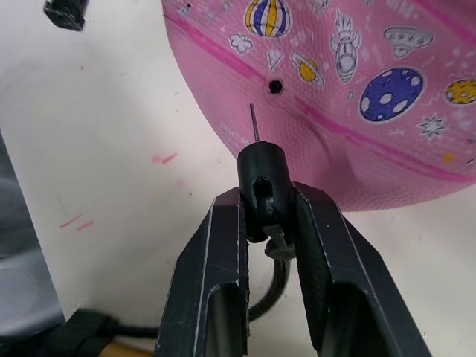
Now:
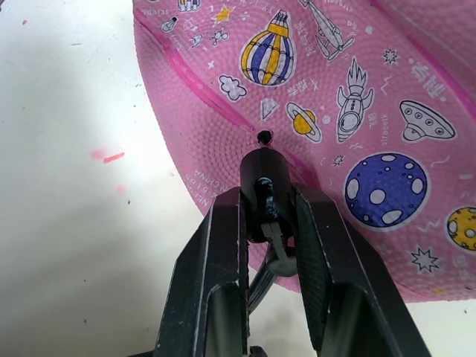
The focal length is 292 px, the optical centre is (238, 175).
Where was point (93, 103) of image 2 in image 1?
[145, 117]
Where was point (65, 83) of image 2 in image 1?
[120, 107]
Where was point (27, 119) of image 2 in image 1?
[98, 142]
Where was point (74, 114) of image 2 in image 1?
[132, 129]
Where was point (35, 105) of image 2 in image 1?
[101, 129]
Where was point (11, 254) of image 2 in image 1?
[105, 250]
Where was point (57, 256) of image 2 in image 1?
[140, 245]
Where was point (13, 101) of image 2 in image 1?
[85, 130]
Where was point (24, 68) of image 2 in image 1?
[88, 102]
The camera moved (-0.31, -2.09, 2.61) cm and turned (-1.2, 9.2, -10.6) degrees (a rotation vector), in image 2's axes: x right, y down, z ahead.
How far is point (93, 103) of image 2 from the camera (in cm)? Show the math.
Same point in image 1: (145, 117)
Lens distortion: small
With the camera's turn undone = (145, 117) rotated by (1.2, -9.2, 10.6) degrees = (104, 85)
Disparity in y = 85 − 103 = -18 px
Pixels from centre = 85 − 175 = -90 px
Depth = (focal length × move down − pixels from centre × move ahead) / disparity = (292 × (-2.09) − (-90) × 2.61) / (-18) = (-610.28 − (-234.9)) / (-18) = -375.38 / (-18) = 20.9 cm
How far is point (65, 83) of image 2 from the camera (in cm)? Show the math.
Same point in image 1: (120, 107)
Lens distortion: small
With the camera's turn undone = (120, 107) rotated by (1.2, -9.2, 10.6) degrees = (77, 68)
Disparity in y = 68 − 83 = -15 px
Pixels from centre = 68 − 175 = -107 px
Depth = (focal length × move down − pixels from centre × move ahead) / disparity = (292 × (-2.09) − (-107) × 2.61) / (-15) = (-610.28 − (-279.27)) / (-15) = -331.01 / (-15) = 22.1 cm
